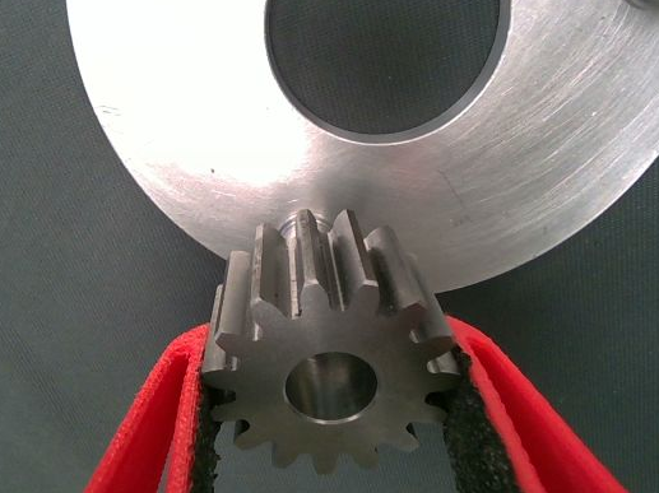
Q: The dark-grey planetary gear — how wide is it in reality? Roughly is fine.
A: I'd put it at 4 centimetres.
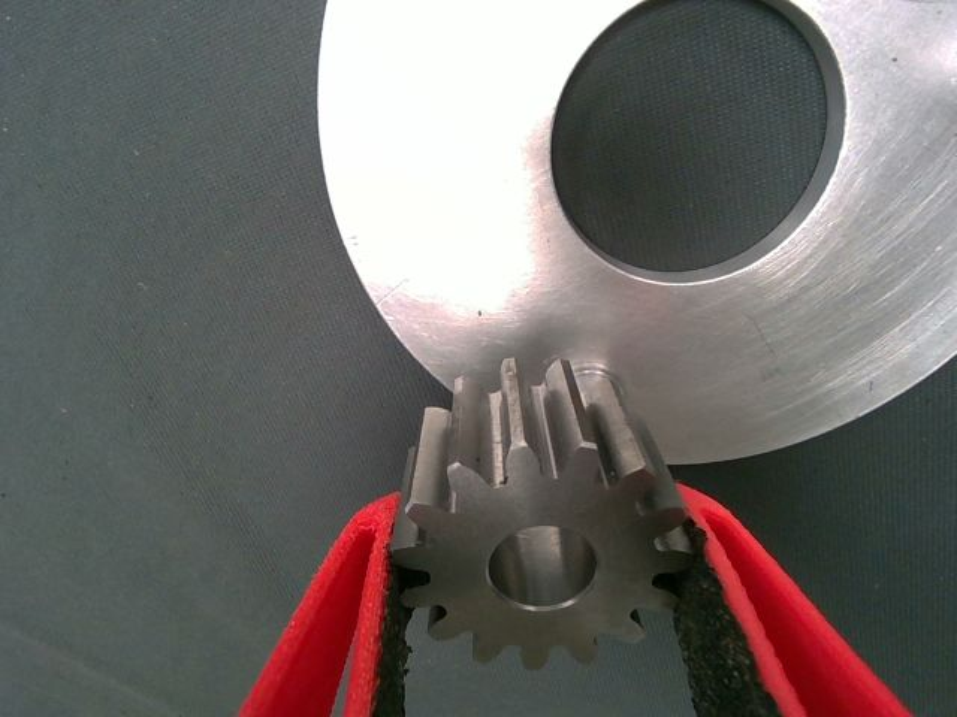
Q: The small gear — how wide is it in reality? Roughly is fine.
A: I'd put it at 4 centimetres.
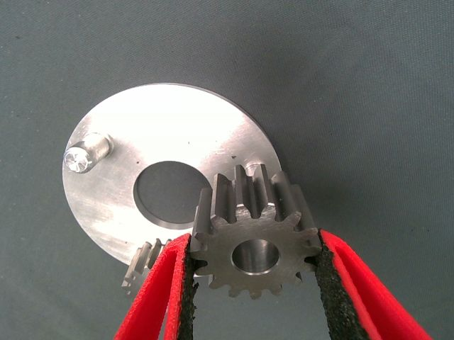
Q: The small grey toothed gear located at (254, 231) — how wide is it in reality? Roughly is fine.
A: I'd put it at 4 centimetres.
